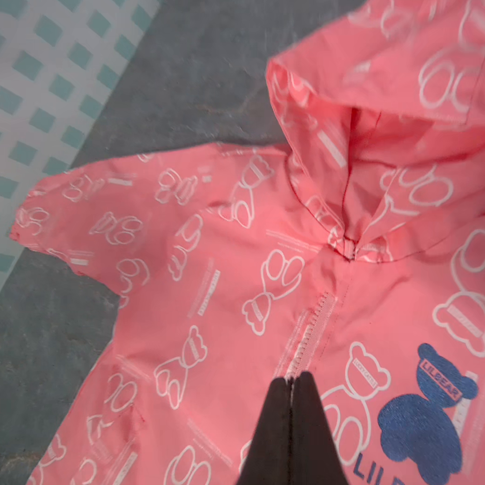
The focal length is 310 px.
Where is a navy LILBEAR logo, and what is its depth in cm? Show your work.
Location: (420, 435)
Opposite edges: (409, 458), (461, 373)
Size in the image = sqrt((461 - 409)**2 + (458 - 373)**2) = 100 px
Physical size ~ 5.6 cm
Distance = focal length * physical size / size in the image = 310 * 5.6 / 100 = 17.4 cm
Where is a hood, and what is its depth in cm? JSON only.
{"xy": [447, 86], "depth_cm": 19.3}
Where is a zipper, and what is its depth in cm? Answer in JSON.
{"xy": [323, 309], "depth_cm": 23.0}
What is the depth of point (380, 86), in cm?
21.5
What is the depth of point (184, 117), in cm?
40.2
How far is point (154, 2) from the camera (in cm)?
58.6
